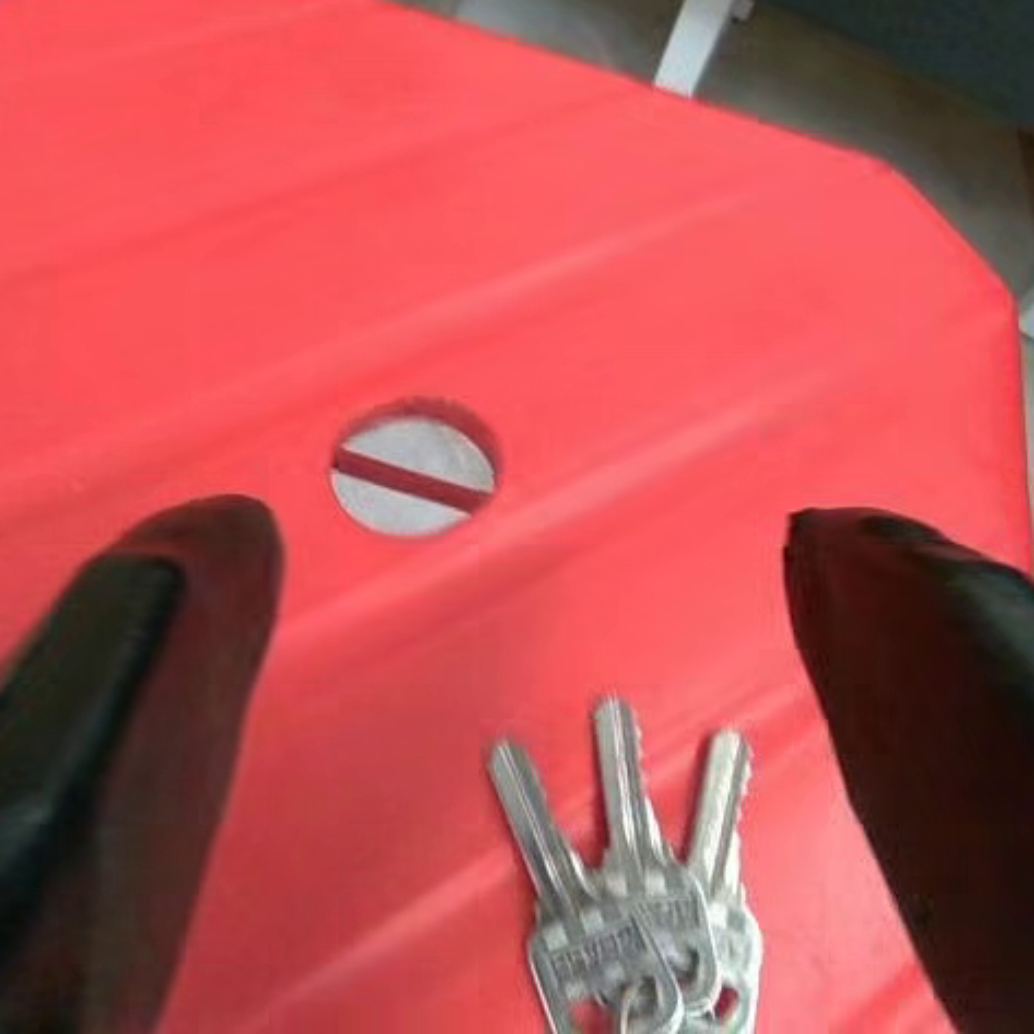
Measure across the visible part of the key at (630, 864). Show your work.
Physical size ≈ 1.1 cm
Edges: (602, 876), (669, 849)
Size in pixels = √((669 − 602)² + (876 − 849)²) = 72 px
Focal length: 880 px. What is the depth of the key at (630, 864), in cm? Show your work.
Distance from the camera = focal length × physical size ÷ size in pixels = 880 × 1.1 ÷ 72 = 13.4 cm
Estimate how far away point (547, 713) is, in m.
0.14
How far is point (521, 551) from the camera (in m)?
0.15
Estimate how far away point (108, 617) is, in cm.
6.5
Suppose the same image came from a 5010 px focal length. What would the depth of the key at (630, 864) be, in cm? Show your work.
Distance from the camera = focal length × physical size ÷ size in pixels = 5010 × 1.1 ÷ 72 = 76.5 cm
